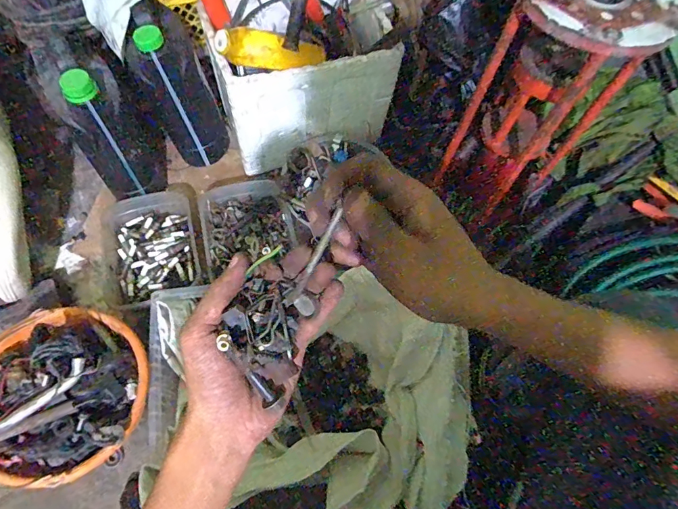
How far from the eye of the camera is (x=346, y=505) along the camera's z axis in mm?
553

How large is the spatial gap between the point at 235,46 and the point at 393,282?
1.676 feet

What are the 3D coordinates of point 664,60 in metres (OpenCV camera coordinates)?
(0.492, -0.295, 0.680)

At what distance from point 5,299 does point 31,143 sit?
14.01 inches

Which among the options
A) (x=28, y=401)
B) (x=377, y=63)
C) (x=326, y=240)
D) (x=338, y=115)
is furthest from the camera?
(x=338, y=115)

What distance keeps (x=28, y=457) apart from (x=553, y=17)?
0.866 m

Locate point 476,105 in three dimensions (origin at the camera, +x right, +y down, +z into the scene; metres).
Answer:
(0.236, -0.258, 0.758)

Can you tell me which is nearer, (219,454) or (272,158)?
(219,454)

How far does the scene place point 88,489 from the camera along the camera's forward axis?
0.678 m

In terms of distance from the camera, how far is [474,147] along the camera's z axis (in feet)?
2.680

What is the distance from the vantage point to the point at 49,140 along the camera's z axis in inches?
33.59

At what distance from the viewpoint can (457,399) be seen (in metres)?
0.603

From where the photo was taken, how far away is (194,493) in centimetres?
24.9

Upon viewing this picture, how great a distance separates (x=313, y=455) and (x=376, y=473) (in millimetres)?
90

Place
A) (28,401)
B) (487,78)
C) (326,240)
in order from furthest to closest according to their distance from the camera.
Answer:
(487,78)
(28,401)
(326,240)

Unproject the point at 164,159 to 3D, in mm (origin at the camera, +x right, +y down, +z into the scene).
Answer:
(-380, -204, 899)

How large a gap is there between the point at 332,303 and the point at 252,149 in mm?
657

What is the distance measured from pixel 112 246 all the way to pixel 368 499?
2.105 feet

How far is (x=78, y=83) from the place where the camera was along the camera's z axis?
2.024 feet

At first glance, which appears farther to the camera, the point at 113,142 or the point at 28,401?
the point at 113,142

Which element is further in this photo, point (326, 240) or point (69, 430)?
point (69, 430)

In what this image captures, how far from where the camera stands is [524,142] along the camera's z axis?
0.743 meters

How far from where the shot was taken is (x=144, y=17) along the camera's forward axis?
0.684 m
